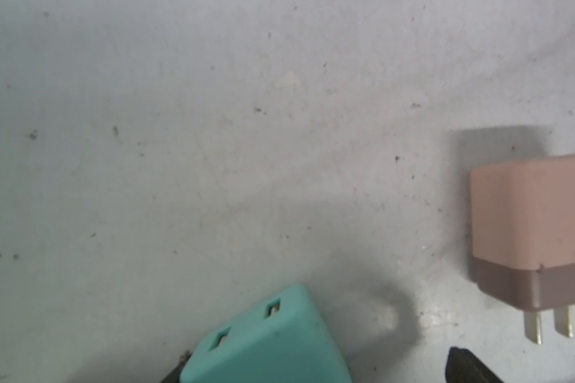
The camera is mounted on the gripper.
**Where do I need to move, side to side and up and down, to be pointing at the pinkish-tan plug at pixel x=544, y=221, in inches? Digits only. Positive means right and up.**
(+2.7, +1.8)

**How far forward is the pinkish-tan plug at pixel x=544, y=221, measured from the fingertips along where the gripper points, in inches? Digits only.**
0.4

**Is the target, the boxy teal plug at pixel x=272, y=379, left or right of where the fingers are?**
left

